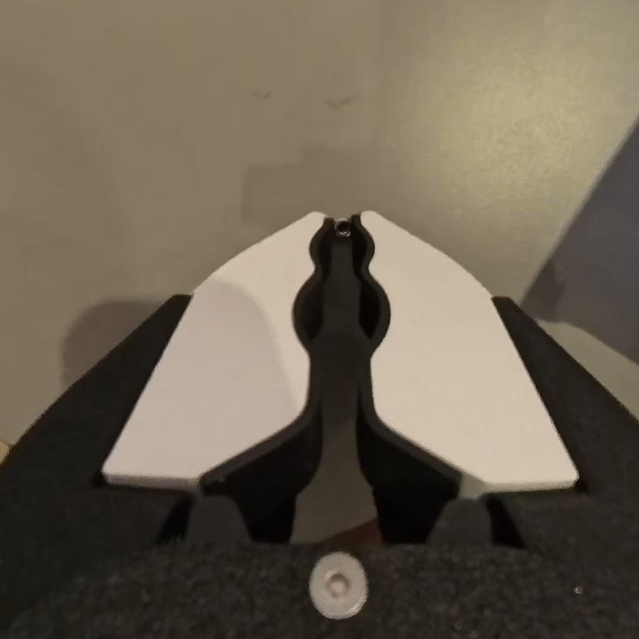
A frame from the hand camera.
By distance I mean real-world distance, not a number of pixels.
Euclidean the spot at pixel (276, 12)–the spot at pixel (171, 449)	5 in
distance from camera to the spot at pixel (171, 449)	3 in
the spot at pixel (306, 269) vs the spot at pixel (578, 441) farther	the spot at pixel (306, 269)
